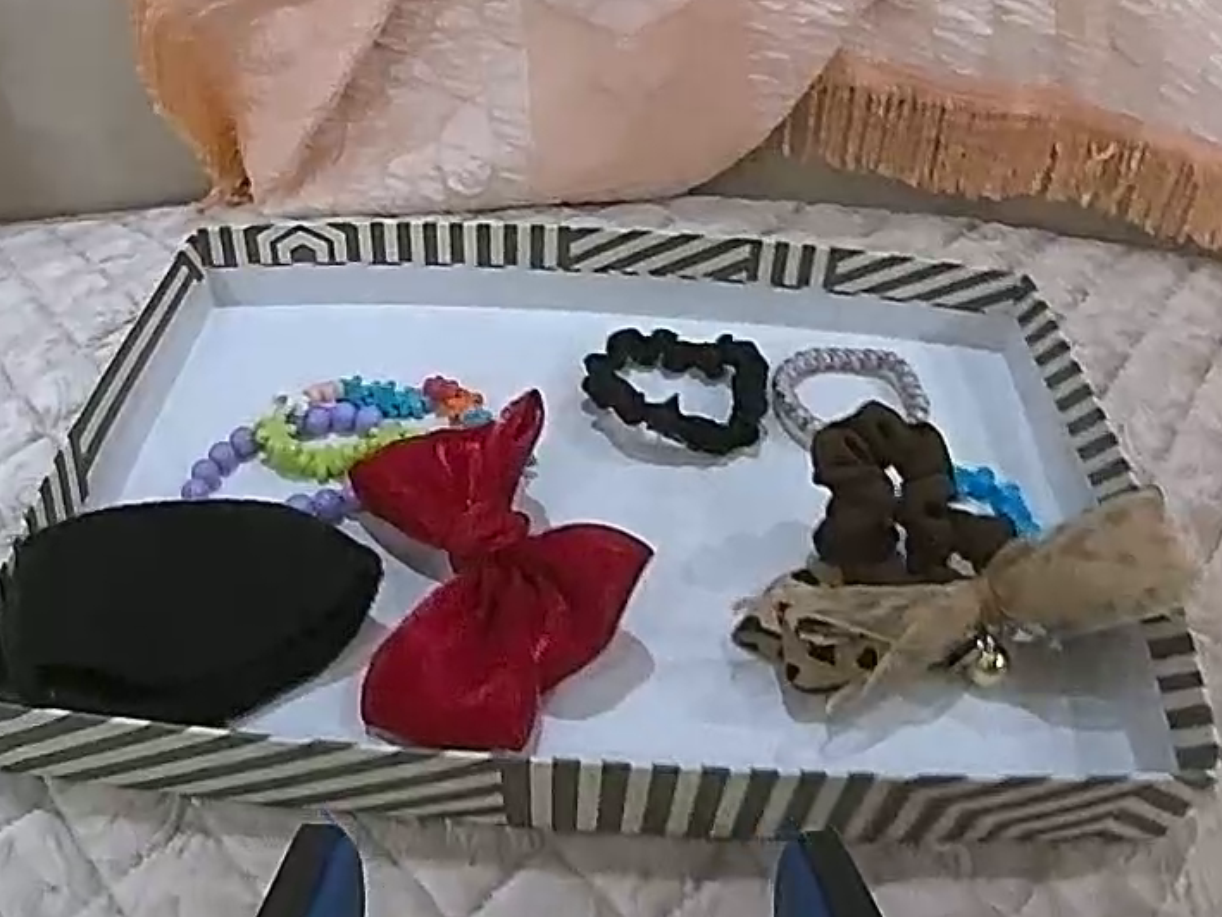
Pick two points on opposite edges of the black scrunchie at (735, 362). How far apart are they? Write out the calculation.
True span ≈ 6.3 cm
Edge pixels: (583, 380), (768, 401)
Span in pixels = sqrt((768 - 583)^2 + (401 - 380)^2) = 186 px
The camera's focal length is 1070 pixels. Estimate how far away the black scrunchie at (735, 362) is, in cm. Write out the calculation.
Distance = focal length * true span / span in pixels = 1070 * 6.3 / 186 = 36.2 cm
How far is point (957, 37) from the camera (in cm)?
38.8
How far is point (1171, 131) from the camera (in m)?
0.417
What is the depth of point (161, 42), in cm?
38.8
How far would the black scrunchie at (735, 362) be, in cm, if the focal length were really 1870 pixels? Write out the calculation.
Distance = focal length * true span / span in pixels = 1870 * 6.3 / 186 = 63.3 cm
